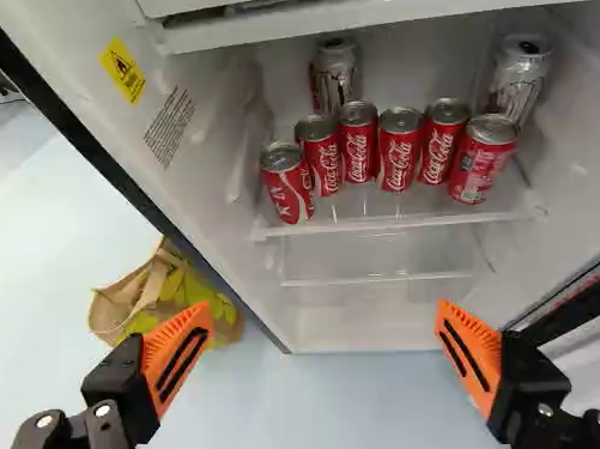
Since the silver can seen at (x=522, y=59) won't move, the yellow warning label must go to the right in the image to meet it.
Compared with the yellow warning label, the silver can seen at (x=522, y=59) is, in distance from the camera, farther.
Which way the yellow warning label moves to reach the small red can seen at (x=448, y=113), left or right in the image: right.
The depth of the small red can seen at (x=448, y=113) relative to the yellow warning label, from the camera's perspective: farther.
